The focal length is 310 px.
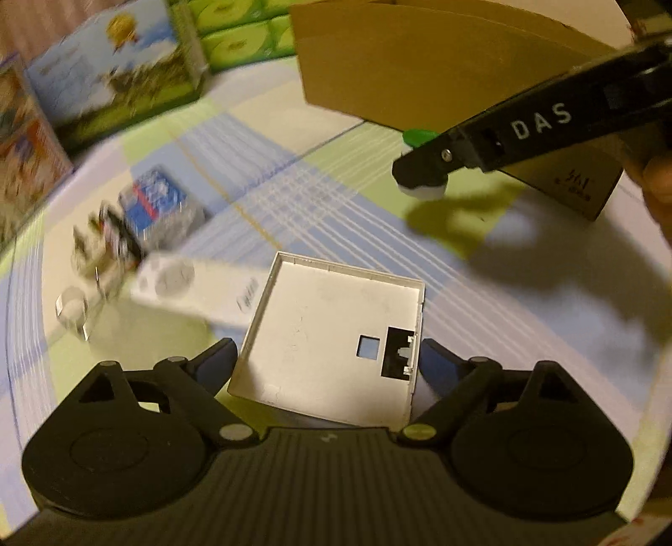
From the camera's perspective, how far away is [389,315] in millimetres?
161

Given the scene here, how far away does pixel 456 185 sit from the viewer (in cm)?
23.2

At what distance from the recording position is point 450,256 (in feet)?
0.635

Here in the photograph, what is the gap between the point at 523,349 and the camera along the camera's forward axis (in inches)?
5.86

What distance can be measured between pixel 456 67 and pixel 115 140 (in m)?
0.473

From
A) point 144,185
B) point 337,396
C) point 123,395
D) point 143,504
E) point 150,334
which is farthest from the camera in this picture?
point 144,185

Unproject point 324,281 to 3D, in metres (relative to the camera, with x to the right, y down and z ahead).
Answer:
(-0.002, 0.008, 0.174)

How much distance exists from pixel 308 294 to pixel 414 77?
204 millimetres

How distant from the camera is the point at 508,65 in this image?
0.531 feet

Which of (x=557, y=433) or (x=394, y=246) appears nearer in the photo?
(x=557, y=433)

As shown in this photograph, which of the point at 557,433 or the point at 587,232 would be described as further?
the point at 587,232

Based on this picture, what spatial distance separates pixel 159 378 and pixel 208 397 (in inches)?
0.83

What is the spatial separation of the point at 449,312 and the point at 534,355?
0.059 m

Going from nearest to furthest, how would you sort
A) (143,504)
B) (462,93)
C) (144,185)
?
1. (143,504)
2. (462,93)
3. (144,185)

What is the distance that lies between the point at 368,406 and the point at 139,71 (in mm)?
490

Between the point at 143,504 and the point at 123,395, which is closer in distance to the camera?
the point at 143,504

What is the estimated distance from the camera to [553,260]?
18.0 cm

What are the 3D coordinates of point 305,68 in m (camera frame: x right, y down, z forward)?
(-0.025, -0.219, 0.298)

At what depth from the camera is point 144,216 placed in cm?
21.0

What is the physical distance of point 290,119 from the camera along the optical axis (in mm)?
324

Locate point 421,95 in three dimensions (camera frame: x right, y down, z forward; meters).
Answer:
(0.082, -0.149, 0.237)

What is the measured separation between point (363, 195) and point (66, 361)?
10.80 inches

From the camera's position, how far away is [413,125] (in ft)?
0.885
